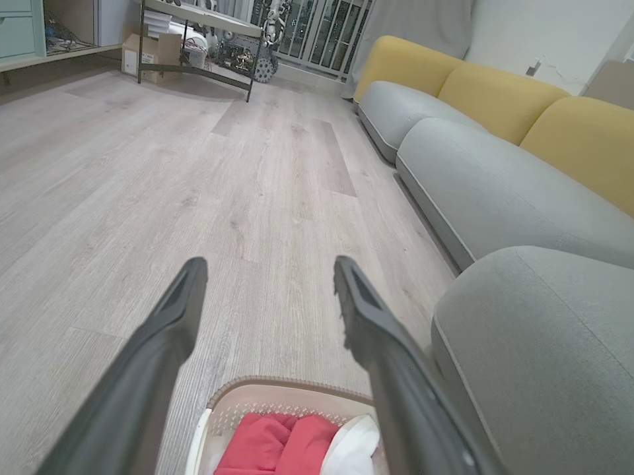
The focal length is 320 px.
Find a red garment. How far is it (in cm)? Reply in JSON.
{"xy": [271, 449], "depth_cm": 44.1}
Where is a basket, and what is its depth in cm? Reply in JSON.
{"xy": [297, 398], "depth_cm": 47.6}
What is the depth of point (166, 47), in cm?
205.5
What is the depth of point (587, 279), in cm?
52.5
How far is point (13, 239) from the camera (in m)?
0.743
